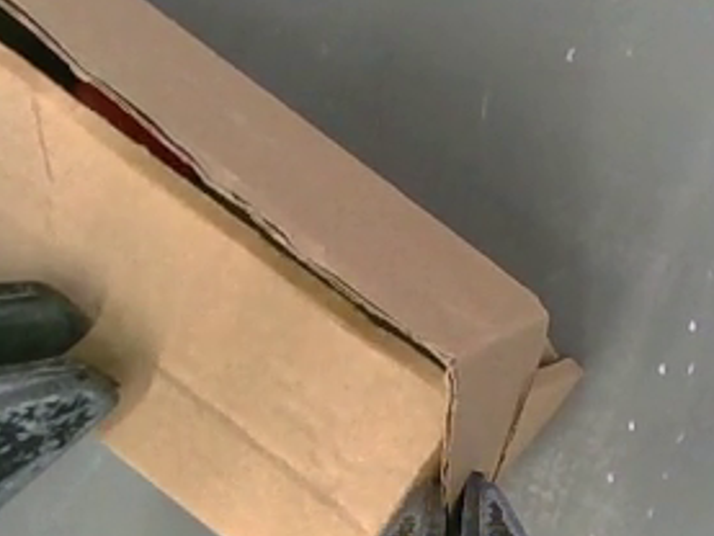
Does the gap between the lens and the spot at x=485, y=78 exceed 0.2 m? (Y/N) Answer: Y
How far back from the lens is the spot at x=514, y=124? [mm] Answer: About 253 mm
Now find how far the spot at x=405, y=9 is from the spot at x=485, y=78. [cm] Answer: About 2.8 cm
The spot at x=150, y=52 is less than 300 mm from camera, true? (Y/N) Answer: Y
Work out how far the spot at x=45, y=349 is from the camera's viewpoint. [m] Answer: About 0.186 m
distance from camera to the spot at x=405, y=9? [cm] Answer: About 26.4 cm
